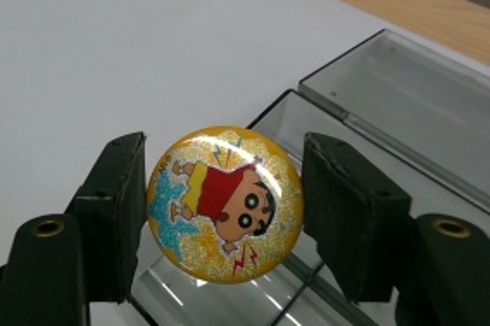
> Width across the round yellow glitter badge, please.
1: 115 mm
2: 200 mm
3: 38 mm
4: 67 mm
3
